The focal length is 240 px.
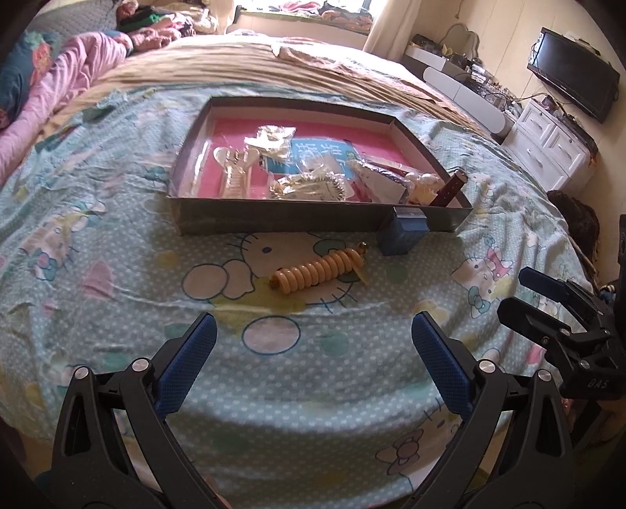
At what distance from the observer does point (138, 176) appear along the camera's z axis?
196 mm

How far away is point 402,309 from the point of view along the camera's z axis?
178 millimetres

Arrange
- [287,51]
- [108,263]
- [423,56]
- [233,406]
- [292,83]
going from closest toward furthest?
1. [233,406]
2. [108,263]
3. [292,83]
4. [287,51]
5. [423,56]

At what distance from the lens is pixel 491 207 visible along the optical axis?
0.32 meters

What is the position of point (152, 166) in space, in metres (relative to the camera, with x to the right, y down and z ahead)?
(-0.176, -0.092, 0.209)

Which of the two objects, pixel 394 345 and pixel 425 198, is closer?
pixel 394 345

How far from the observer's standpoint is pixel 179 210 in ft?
0.51

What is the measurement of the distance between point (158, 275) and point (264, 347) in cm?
9.1

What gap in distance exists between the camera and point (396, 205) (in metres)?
0.19

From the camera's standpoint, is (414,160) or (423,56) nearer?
(414,160)

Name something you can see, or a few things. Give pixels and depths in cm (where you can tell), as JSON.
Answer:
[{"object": "small blue box", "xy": [403, 233], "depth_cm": 18.5}, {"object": "wall TV", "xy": [571, 78]}, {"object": "orange spiral hair tie", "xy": [321, 268]}, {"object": "shallow grey box", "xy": [274, 219], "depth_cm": 18.4}]

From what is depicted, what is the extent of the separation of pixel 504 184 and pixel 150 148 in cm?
63.8

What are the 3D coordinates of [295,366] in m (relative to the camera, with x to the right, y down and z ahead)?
(-0.011, 0.071, 0.135)

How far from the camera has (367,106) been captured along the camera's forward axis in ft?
1.50

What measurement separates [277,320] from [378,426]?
95 mm

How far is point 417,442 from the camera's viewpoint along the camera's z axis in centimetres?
11.7

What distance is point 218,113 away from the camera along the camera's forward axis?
0.950 ft

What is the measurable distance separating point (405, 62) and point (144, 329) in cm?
306.3
